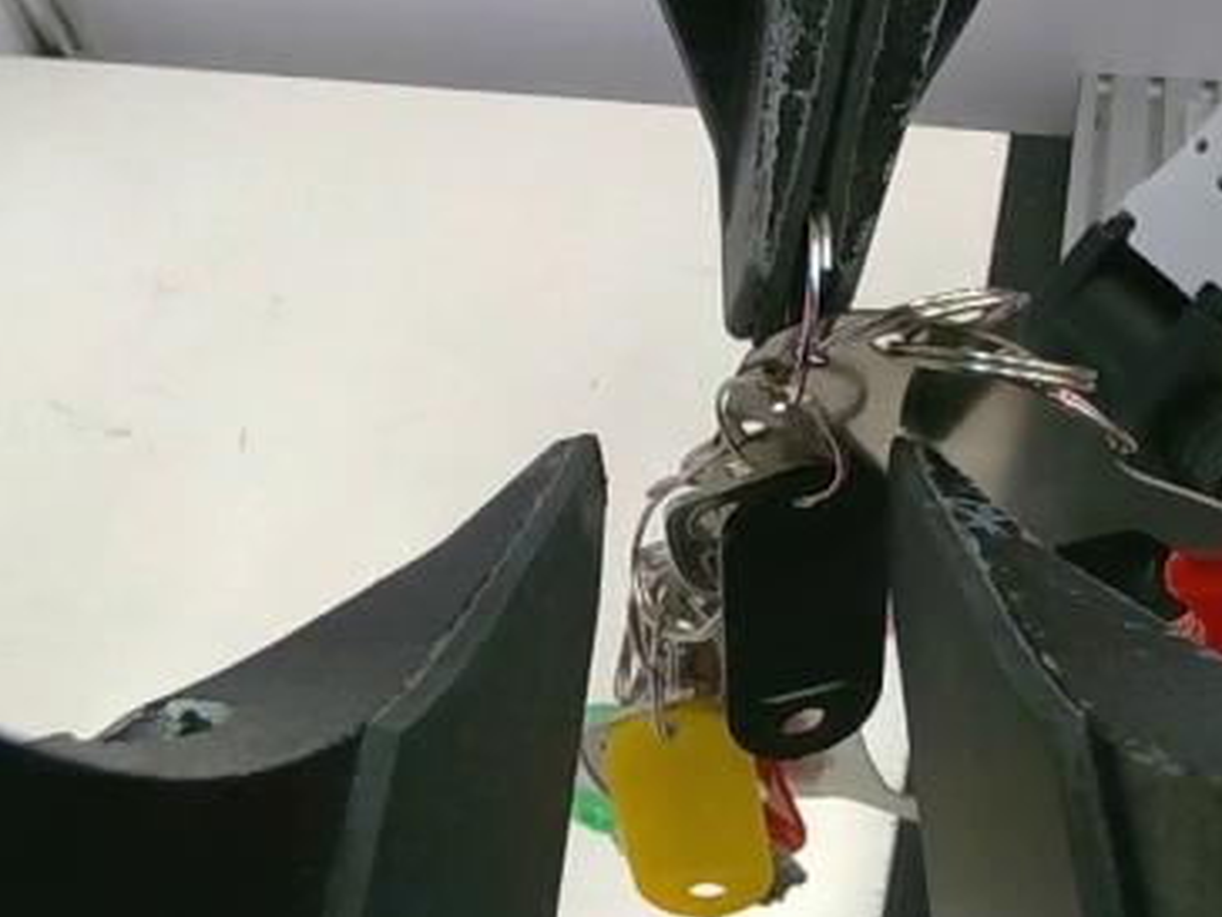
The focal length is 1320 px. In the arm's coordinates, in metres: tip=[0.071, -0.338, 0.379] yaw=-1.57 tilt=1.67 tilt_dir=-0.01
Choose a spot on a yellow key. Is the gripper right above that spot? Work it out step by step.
Yellow key: pixel (693, 838)
Spot straight below the gripper: (751, 515)
Offset right in the image ≈ -0.015 m
Offset up in the image ≈ -0.013 m
Image right, in the arm's axes = (cos(yaw), sin(yaw)) = (cos(-1.57), sin(-1.57)) = (0.001, -1.000)
Image up, in the arm's axes = (-sin(yaw), cos(yaw)) = (1.000, 0.001)
Move = offset right · image right + offset up · image up = -0.015 · (0.001, -1.000) + (-0.013) · (1.000, 0.001) = (-0.013, 0.015) m
New position = tip + move = (0.071, -0.338) + (-0.013, 0.015) = (0.058, -0.323) m
Length of the move = √((-0.013)² + 0.015²) = 0.01985 m
Lined up (within 0.02 m)? 0.01985 < 0.02, so yes
